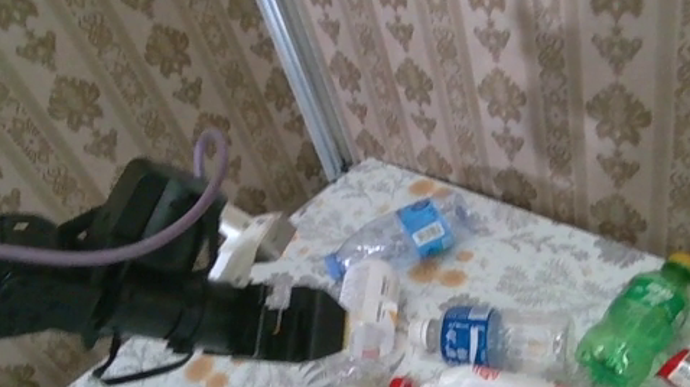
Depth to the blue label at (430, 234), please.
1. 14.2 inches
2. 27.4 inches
2.
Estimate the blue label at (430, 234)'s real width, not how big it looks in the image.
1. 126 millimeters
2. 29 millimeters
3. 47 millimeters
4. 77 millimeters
3.
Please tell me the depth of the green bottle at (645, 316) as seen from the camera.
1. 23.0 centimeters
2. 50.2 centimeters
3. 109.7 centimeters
2.
